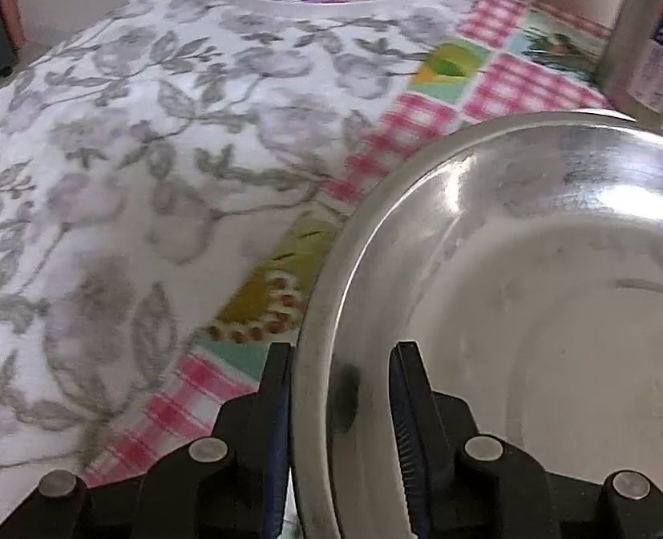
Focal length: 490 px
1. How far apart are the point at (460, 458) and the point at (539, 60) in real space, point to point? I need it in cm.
43.6 cm
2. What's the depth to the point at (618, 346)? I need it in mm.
142 mm
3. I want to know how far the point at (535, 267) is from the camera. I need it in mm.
156 mm
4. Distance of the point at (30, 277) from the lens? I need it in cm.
26.0 cm
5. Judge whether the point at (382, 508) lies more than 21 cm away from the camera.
no
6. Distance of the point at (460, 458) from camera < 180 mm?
yes
